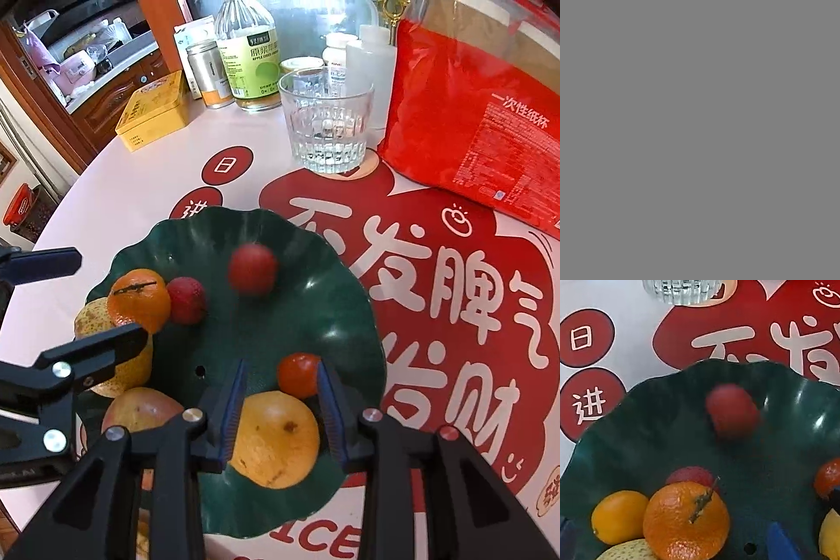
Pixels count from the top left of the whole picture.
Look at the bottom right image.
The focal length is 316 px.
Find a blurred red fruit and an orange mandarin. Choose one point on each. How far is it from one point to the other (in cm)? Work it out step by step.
Blurred red fruit: pixel (732, 416), depth ≈ 18.9 cm
Orange mandarin: pixel (685, 522), depth ≈ 13.0 cm
Offset in the image plane ≈ 5.9 cm
Depth offset = 18.9 − 13.0 = 5.9 cm
Straight-line distance = √(offset in the image plane² + depth offset²) = √(5.9² + 5.9²) = 8.3 cm
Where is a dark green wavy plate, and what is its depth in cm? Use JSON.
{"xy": [778, 464], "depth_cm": 20.0}
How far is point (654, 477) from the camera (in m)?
0.200
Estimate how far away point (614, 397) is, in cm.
23.2
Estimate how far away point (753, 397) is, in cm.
20.5
